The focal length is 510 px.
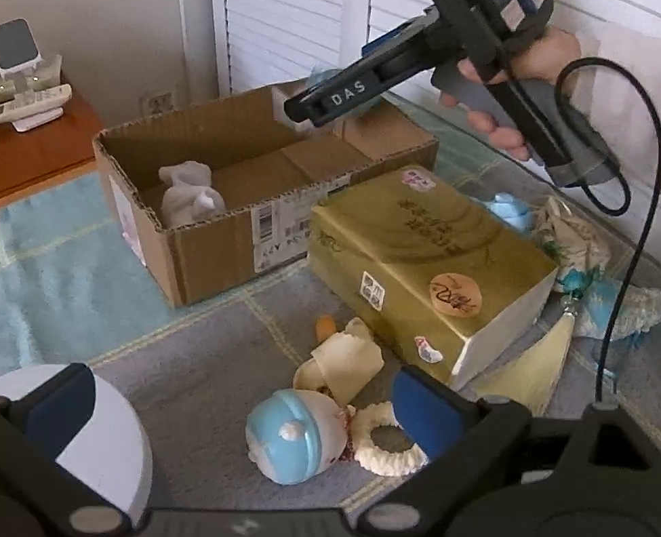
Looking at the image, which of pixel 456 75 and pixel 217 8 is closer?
pixel 456 75

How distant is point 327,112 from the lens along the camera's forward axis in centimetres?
29.5

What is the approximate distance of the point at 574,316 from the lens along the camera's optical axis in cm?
29.5

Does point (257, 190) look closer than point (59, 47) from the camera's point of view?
Yes

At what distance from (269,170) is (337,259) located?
0.486 feet

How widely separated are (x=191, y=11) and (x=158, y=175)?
0.690 m

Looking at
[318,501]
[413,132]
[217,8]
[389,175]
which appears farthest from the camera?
[217,8]

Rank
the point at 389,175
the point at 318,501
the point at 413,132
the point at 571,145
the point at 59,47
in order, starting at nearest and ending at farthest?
the point at 318,501 → the point at 571,145 → the point at 389,175 → the point at 413,132 → the point at 59,47

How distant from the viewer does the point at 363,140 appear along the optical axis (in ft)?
1.453

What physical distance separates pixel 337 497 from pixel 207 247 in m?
0.160

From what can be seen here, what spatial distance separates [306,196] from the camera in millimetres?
315

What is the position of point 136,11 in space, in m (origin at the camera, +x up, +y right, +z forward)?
(0.503, -0.362, 0.838)

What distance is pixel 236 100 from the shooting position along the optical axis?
39.3cm

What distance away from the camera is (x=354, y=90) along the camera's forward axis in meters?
0.286

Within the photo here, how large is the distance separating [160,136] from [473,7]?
9.92 inches

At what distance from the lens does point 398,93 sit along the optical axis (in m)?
0.585

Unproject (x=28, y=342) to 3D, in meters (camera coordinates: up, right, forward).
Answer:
(-0.051, -0.196, 0.286)

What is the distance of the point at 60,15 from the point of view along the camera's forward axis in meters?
0.742

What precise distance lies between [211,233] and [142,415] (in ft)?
0.369

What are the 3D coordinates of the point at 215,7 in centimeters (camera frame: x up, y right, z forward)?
(52.6, -21.4, 89.8)

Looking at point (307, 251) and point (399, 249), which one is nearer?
point (399, 249)

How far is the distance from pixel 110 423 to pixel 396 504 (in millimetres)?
157

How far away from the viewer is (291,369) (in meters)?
0.293
